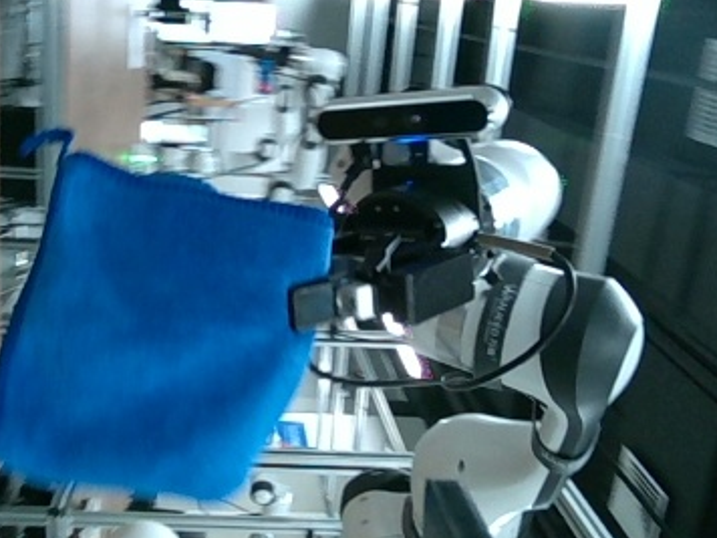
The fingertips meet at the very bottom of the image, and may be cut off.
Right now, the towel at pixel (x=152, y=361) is 199 mm from the gripper tips.
